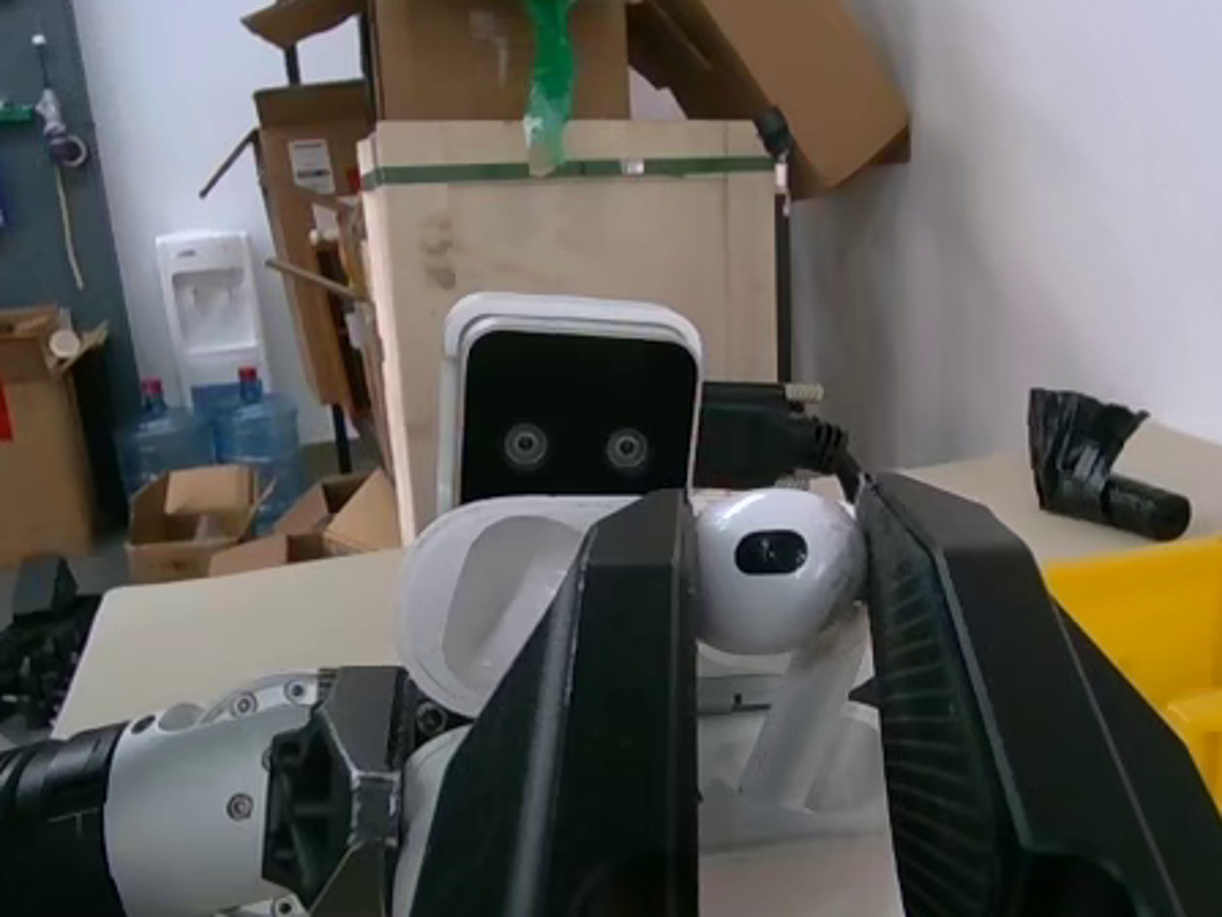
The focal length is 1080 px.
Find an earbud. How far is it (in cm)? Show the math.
Position in the image: (781, 552)
Edges: (778, 489), (783, 650)
Apparent span = √((783 − 778)² + (650 − 489)²) = 161 px
True span ≈ 1.5 cm
Distance = focal length × true span / apparent span = 1080 × 1.5 / 161 = 10.1 cm
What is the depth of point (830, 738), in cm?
11.2
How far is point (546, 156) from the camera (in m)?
1.062
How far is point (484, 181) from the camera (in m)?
1.067
